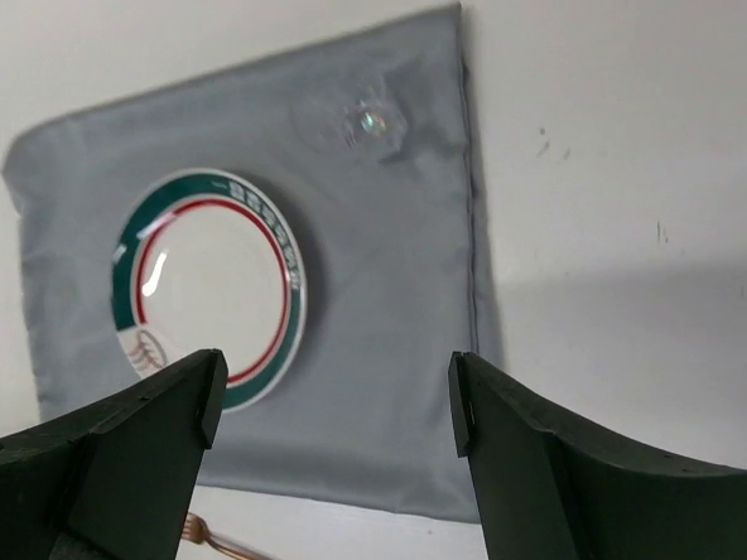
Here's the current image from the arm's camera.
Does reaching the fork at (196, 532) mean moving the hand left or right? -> The fork at (196, 532)? left.
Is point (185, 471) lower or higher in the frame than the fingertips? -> Point (185, 471) is lower in the frame.
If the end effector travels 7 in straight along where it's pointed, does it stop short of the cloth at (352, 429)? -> No
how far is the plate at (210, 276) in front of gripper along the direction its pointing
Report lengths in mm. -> Roughly 202 mm ahead of the tips.
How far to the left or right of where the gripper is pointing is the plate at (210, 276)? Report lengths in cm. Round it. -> That's 12 cm to the left.
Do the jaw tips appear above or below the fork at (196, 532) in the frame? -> In the frame, the jaw tips are above the fork at (196, 532).
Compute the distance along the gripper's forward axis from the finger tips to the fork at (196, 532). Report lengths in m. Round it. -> About 0.04 m along the axis.
